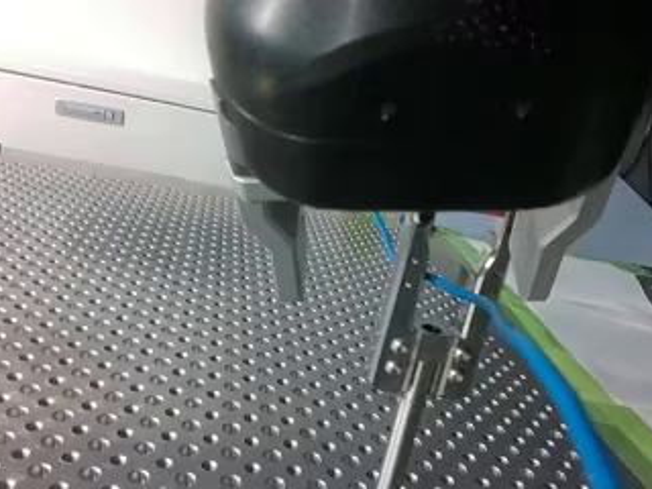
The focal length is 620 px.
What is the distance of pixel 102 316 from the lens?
1.338 ft

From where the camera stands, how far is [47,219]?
558 mm

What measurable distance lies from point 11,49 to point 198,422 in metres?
1.131

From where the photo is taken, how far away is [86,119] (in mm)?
1184

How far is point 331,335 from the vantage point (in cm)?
44.8

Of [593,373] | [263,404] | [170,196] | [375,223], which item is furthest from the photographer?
[375,223]

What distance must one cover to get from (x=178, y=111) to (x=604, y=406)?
981 millimetres

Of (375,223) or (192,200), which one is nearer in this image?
(192,200)

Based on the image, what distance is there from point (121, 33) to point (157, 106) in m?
0.236

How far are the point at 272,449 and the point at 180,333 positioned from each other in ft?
0.412

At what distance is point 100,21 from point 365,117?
138.0cm

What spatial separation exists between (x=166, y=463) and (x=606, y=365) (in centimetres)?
37.1

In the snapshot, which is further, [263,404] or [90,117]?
[90,117]

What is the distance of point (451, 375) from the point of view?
0.178 meters

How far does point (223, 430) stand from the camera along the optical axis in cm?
31.9

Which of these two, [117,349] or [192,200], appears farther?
[192,200]

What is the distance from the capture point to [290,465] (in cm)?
30.1

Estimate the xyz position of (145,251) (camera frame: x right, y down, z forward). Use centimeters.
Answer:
(-15.1, 0.6, 53.0)

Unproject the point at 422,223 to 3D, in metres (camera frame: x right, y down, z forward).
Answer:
(0.026, -0.006, 0.164)

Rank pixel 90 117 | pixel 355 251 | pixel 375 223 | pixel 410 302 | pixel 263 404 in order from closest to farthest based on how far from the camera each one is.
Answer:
pixel 410 302 < pixel 263 404 < pixel 355 251 < pixel 375 223 < pixel 90 117

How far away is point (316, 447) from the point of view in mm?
318

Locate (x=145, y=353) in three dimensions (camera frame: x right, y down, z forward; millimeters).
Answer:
(-108, 66, 378)

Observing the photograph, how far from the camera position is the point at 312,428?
1.090 ft
